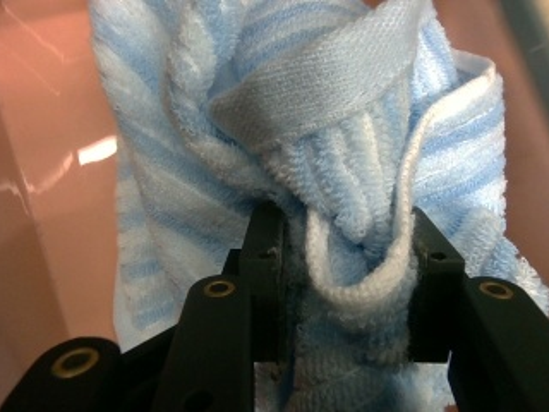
**Question:** Locate a blue striped towel with one point.
**Answer:** 316,146

